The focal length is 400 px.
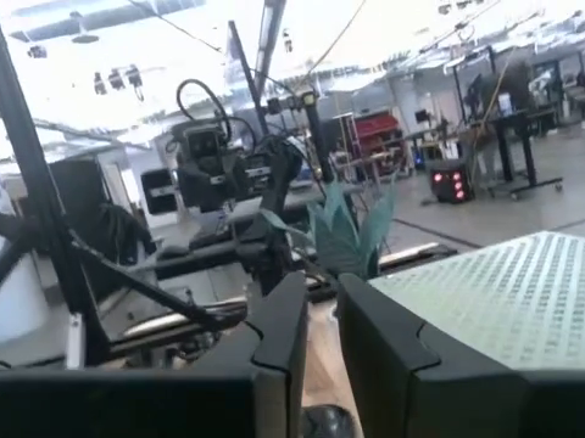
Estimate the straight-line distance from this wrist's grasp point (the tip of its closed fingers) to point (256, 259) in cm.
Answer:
64.3

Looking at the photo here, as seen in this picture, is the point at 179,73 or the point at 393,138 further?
the point at 393,138

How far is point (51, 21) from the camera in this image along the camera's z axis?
3737 mm

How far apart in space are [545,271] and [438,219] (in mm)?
3813

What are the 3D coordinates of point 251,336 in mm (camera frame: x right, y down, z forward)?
(-7, 20, 68)

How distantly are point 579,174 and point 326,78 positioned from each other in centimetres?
301.2

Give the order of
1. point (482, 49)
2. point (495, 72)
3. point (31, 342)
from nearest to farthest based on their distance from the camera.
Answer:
point (31, 342)
point (495, 72)
point (482, 49)

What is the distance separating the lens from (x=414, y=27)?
4.776 metres

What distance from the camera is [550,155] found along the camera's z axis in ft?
17.512

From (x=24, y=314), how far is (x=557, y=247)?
4.218m

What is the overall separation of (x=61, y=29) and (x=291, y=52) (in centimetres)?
243.0

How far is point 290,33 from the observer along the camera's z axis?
469.1 cm

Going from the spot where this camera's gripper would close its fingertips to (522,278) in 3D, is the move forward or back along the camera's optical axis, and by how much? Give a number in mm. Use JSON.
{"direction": "forward", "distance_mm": 245}

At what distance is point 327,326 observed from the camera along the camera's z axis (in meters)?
0.663

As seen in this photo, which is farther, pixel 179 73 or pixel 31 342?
pixel 179 73

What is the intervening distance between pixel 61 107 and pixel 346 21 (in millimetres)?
3358

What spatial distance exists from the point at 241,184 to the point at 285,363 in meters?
0.506

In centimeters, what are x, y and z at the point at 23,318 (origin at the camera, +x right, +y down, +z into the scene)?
(-244.8, 90.4, 351.7)

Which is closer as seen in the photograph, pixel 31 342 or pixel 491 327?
pixel 491 327

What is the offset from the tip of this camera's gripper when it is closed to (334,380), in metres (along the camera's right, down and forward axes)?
(0.045, 0.188, 0.397)

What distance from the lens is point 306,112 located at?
1887 mm

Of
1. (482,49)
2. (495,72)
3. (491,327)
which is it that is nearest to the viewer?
(491,327)

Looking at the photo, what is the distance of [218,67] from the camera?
433.0 cm

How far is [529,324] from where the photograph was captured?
280mm

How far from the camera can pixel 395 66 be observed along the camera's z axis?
4831 millimetres

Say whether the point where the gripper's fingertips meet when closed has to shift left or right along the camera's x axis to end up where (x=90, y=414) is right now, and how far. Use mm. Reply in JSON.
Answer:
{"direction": "left", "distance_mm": 27}

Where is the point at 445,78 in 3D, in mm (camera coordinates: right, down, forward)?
(1863, -1717, 4865)
